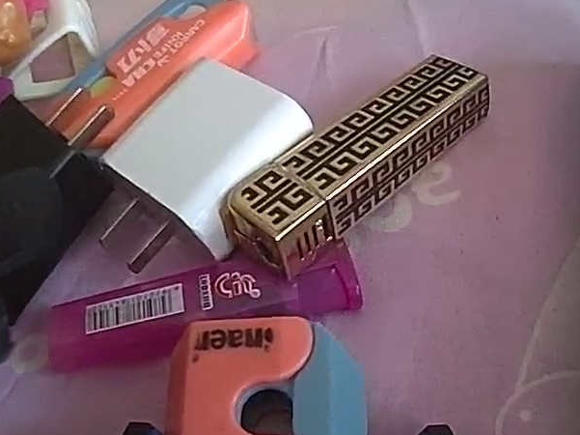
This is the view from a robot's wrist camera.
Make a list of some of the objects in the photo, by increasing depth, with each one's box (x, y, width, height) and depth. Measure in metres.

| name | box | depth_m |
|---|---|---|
| gold patterned lipstick | [223, 56, 267, 222] | 0.130 |
| purple plastic tube | [47, 244, 316, 128] | 0.140 |
| white power adapter | [101, 60, 212, 213] | 0.142 |

